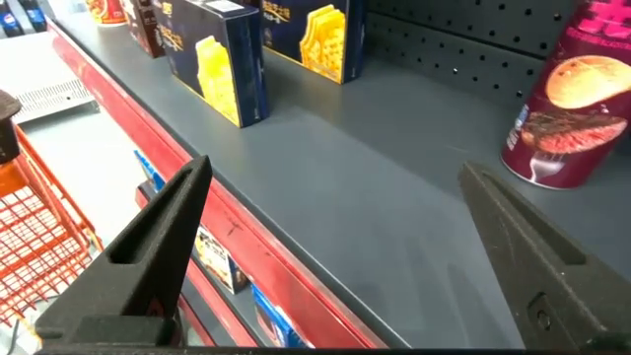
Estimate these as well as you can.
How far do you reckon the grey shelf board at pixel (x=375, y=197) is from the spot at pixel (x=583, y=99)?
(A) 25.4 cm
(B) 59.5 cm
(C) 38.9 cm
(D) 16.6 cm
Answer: D
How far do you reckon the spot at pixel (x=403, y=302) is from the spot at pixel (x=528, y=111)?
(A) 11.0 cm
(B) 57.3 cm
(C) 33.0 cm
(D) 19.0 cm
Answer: D
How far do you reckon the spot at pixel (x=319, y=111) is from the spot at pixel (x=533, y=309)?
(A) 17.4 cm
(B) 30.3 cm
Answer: B
